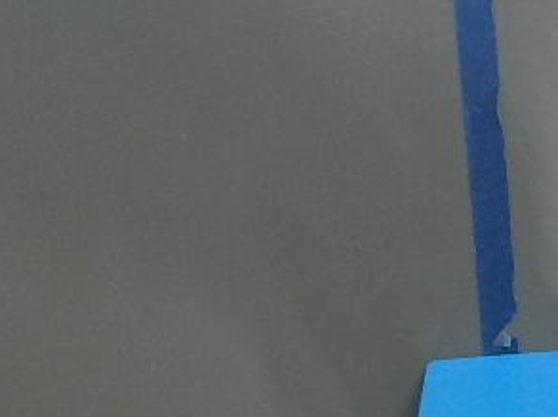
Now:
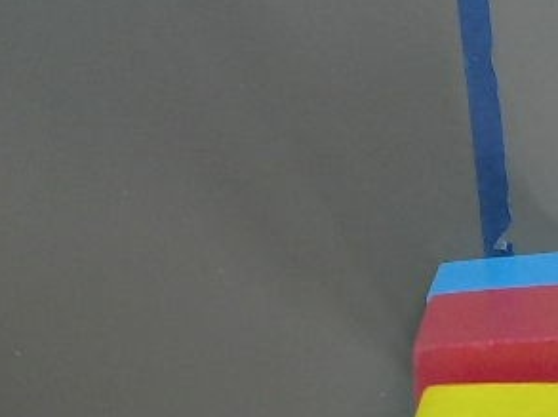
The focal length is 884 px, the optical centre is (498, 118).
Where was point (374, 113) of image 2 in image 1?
[349, 173]
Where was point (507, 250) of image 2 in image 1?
[511, 346]
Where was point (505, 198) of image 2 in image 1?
[510, 283]
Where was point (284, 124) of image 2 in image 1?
[236, 185]
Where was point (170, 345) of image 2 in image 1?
out of view
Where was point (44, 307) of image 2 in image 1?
out of view
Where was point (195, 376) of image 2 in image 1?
out of view
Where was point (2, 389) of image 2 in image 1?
out of view
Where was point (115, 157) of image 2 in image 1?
[21, 220]
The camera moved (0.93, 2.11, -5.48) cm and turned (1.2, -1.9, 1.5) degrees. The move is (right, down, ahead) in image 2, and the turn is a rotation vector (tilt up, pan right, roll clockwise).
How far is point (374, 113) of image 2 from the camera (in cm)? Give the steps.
Match in image 1: (349, 173)
Lens distortion: small
Corrected for the turn = (349, 173) rotated by (-1.2, 1.9, -1.5) degrees = (381, 195)
Disparity in y = 195 - 113 = 82 px
Pixels from centre = 195 - 118 = 77 px
Depth = (focal length * move down - pixels from centre * move ahead) / disparity = (884 * 2.11 - 77 * (-5.48)) / 82 = (1865.24 - (-421.96)) / 82 = 2287.2 / 82 = 27.9 cm
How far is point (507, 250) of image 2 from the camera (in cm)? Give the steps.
Match in image 1: (511, 346)
Lens distortion: small
Corrected for the turn = (511, 346) rotated by (-1.2, 1.9, -1.5) degrees = (547, 365)
Disparity in y = 365 - 250 = 115 px
Pixels from centre = 365 - 118 = 247 px
Depth = (focal length * move down - pixels from centre * move ahead) / disparity = (884 * 2.11 - 247 * (-5.48)) / 115 = (1865.24 - (-1353.56)) / 115 = 3218.8 / 115 = 28.0 cm
